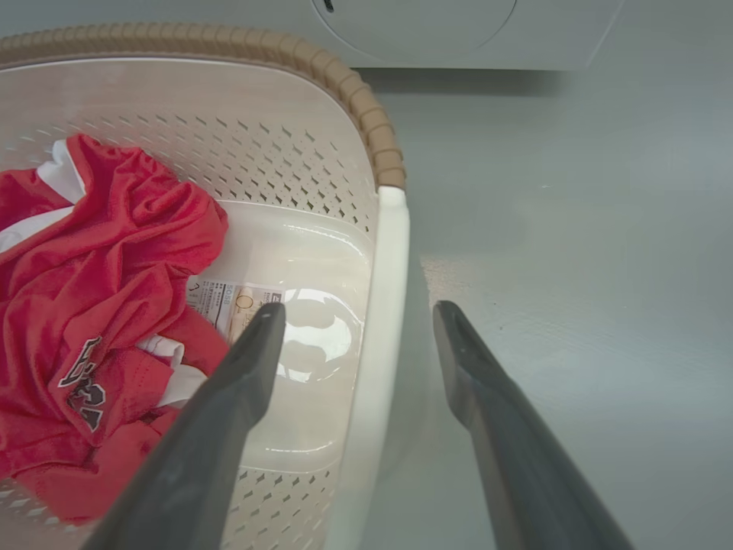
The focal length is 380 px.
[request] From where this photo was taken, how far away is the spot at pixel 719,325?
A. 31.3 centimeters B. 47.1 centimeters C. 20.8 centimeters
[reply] C. 20.8 centimeters
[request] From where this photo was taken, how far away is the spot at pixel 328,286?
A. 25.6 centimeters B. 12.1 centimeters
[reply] A. 25.6 centimeters
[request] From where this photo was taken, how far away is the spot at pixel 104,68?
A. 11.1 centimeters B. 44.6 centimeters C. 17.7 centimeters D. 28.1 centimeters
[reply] C. 17.7 centimeters
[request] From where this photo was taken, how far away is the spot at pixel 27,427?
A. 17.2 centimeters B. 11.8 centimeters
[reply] A. 17.2 centimeters
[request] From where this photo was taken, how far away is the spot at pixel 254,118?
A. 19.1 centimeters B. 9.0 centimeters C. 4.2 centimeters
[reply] A. 19.1 centimeters
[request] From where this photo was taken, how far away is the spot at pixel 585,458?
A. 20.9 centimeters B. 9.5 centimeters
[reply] A. 20.9 centimeters
